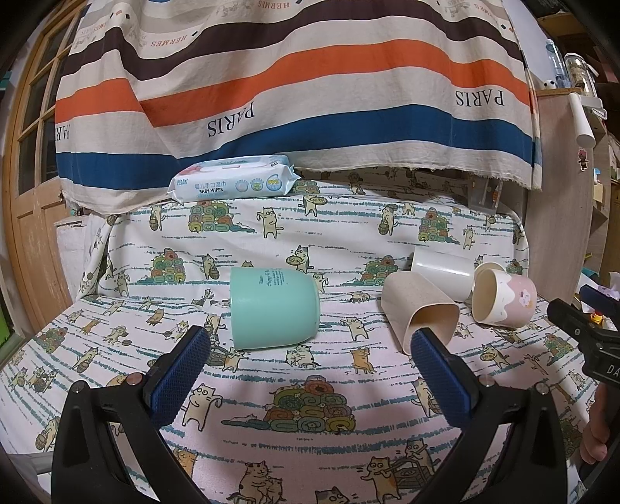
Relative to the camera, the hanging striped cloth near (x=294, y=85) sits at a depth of 34.5 centimetres.
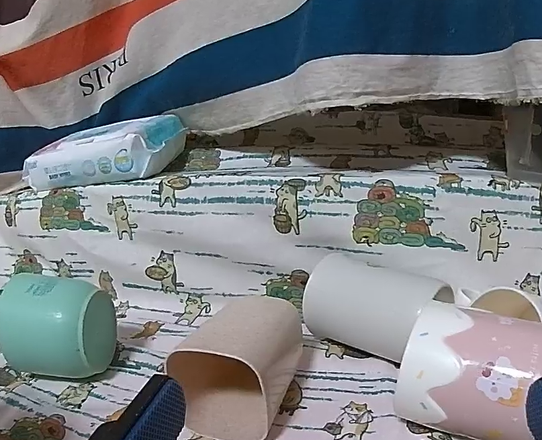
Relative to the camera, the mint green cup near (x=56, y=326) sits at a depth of 29.2 centimetres.
